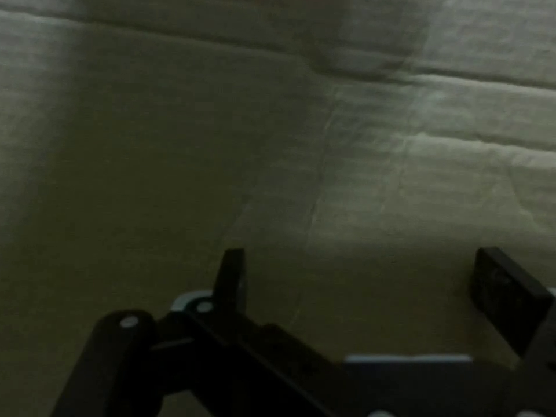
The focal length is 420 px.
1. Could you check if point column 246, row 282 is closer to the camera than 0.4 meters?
Yes
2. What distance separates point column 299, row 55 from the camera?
As far as I can tell, point column 299, row 55 is 0.165 meters from the camera.
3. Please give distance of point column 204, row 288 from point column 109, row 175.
The real-world distance between point column 204, row 288 and point column 109, row 175 is approximately 0.059 meters.
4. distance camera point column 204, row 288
Point column 204, row 288 sits 0.169 meters from the camera.
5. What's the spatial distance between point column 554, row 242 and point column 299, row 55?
The segment joining point column 554, row 242 and point column 299, row 55 has a length of 0.122 meters.
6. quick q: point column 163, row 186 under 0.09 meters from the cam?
No
